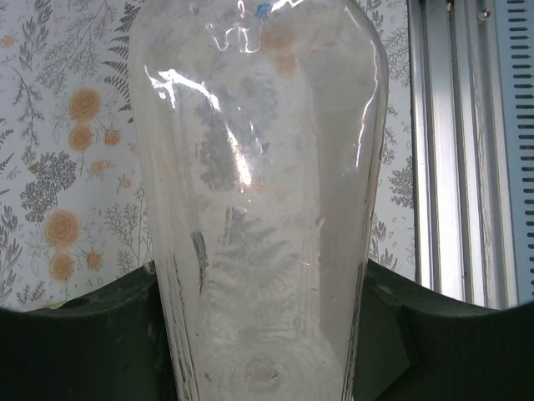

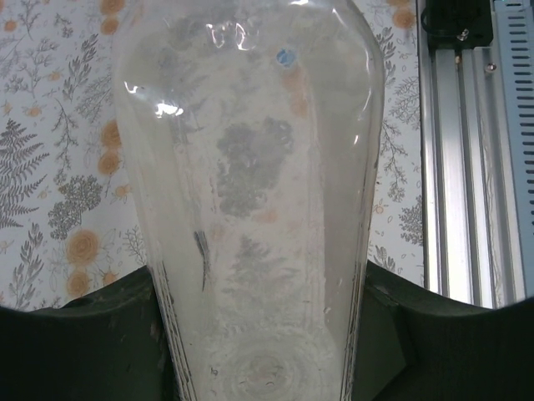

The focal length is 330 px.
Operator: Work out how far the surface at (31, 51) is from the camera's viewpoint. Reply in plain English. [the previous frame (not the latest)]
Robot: About 40.2 cm from the camera.
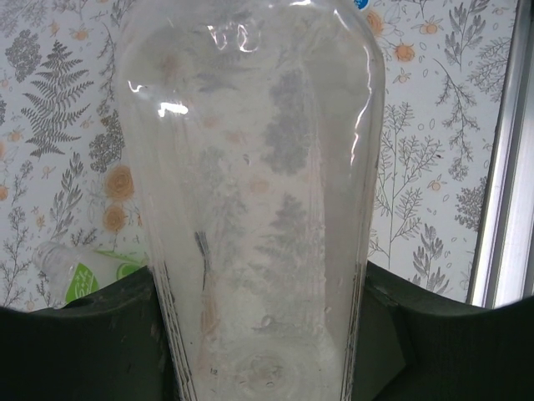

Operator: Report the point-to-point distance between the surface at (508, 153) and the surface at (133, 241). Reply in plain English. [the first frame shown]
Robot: roughly 40.1 cm
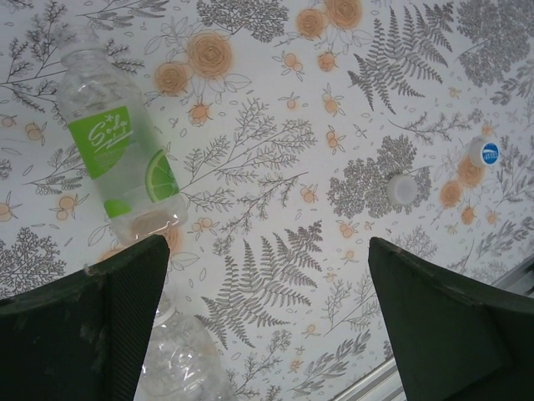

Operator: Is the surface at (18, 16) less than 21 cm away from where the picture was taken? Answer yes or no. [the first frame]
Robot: No
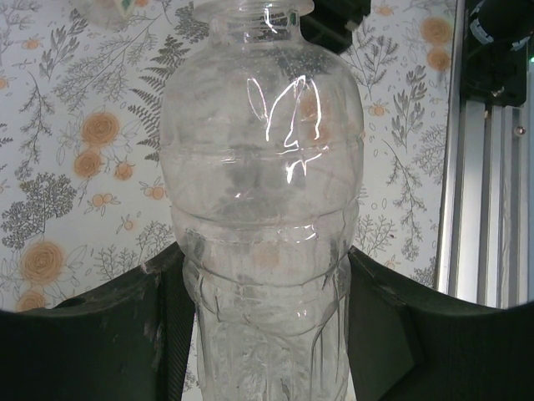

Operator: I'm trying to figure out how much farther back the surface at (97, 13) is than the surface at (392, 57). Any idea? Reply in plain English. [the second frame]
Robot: About 7.9 cm.
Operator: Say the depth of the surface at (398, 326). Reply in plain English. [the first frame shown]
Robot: The depth is 7.0 cm.
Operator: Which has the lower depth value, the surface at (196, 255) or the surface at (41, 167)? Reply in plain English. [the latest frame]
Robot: Closer: the surface at (196, 255)
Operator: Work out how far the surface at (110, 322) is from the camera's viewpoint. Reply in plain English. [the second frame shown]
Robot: I'd say 6.1 cm.
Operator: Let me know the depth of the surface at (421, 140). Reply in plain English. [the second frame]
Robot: Estimated at 36.7 cm.
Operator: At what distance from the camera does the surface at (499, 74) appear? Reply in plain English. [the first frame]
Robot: I'd estimate 34.3 cm.
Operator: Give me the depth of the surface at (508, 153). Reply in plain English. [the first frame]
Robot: Roughly 33.0 cm.
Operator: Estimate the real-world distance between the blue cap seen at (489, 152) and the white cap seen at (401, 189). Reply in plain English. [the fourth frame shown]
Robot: Close to 12.4 cm.
